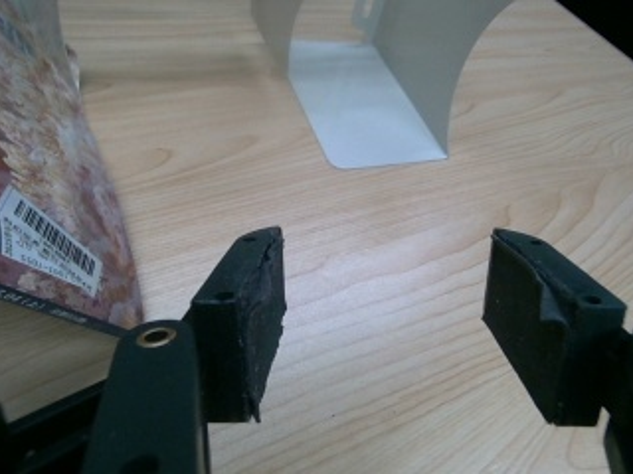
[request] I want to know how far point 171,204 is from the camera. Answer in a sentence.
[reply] The range from the camera to point 171,204 is 218 mm.
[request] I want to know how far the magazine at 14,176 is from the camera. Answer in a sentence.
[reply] The range from the camera to the magazine at 14,176 is 147 mm.
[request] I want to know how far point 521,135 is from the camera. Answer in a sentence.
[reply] The range from the camera to point 521,135 is 319 mm.
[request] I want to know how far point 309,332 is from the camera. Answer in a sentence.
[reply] The range from the camera to point 309,332 is 191 mm.
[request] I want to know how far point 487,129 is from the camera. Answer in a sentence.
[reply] The range from the camera to point 487,129 is 315 mm.
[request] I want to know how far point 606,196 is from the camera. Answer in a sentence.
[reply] The range from the camera to point 606,196 is 296 mm.
